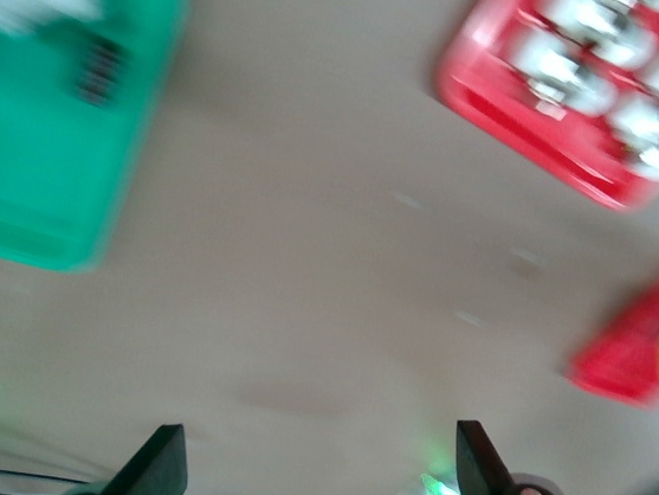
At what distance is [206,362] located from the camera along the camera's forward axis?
655 millimetres

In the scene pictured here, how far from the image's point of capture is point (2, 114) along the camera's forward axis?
0.428 metres

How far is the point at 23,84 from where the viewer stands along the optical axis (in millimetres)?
416

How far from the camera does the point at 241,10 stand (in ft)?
1.329

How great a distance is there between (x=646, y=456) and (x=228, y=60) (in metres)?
1.279

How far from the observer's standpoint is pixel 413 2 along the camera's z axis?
1.378 feet

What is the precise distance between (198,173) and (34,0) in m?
0.189

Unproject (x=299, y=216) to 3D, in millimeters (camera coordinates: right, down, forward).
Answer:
(-34, -36, 537)

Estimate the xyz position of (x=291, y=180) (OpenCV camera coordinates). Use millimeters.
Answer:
(-41, -73, 509)

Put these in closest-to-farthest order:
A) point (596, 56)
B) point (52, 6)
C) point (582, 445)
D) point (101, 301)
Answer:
point (52, 6)
point (596, 56)
point (101, 301)
point (582, 445)

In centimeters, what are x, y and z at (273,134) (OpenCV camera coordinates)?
(-5.6, -11.5, 47.5)

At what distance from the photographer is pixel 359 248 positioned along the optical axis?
576 mm

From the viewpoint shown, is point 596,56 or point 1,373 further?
point 1,373

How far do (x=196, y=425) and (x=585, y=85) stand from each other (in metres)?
0.711

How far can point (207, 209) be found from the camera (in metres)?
0.514

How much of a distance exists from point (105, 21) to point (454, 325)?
568 mm

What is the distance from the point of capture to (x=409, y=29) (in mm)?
433

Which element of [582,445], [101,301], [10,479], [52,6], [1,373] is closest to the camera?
[52,6]

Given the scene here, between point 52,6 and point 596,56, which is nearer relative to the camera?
point 52,6

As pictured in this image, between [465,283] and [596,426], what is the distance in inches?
23.33

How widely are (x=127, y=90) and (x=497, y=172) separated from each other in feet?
1.321

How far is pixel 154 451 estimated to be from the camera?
131mm
